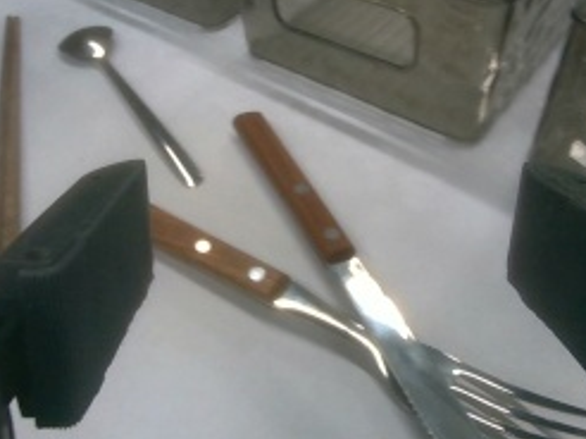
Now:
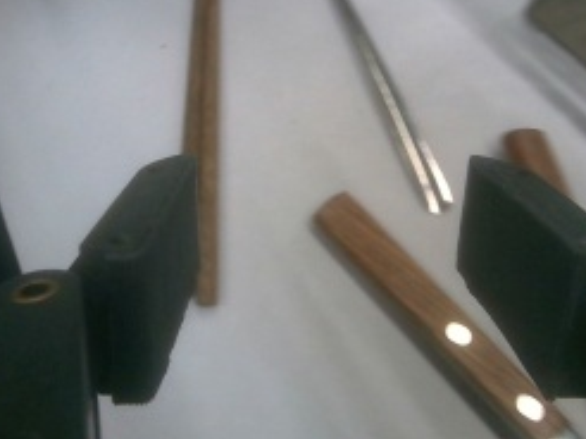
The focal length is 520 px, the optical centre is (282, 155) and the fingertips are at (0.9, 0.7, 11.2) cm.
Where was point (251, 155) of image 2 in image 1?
[47, 188]
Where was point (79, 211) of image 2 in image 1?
out of view
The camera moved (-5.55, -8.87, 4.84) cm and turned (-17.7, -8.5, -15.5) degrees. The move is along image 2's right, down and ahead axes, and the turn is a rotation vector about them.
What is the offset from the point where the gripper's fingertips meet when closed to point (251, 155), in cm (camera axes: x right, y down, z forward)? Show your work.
Match in image 1: (47, 188)
Lens distortion: small
Without the rotation = (47, 188) rotated by (17.7, 8.5, 15.5) degrees = (147, -25)
Parallax in y = -25 - 155 = -180 px
Pixels from centre = -25 - 155 = -180 px
Depth = (focal length * move down - pixels from centre * move ahead) / parallax = (520 * (-8.87) - (-180) * 4.84) / (-180) = (-4612.4 - (-871.2)) / (-180) = -3741.2 / (-180) = 20.8 cm
Right of the camera = (x - centre x) * depth / focal length = (251 - 282) * 20.8 / 520 = -1.2 cm
Down from the camera = (y - centre y) * depth / focal length = (155 - 155) * 20.8 / 520 = 0.0 cm
Offset = (right, down, depth) - fingertips = (-1.2, 0.0, 20.8) - (0.9, 0.7, 11.2) = (-2.1, -0.7, 9.6) cm
Is that point where the fingertips would close? no
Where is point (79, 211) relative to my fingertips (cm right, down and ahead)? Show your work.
Match in image 1: out of view, so can't triangulate
Depth by eye ≈ 20.2 cm
Right of the camera = (x - centre x) * depth / focal length = (79 - 282) * 20.2 / 520 = -7.9 cm
Down from the camera = (y - centre y) * depth / focal length = (211 - 155) * 20.2 / 520 = 2.2 cm
Offset = (right, down, depth) - fingertips = (-7.9, 2.2, 20.2) - (0.9, 0.7, 11.2) = (-8.8, 1.5, 9.0) cm
Is that point where the fingertips would close? no
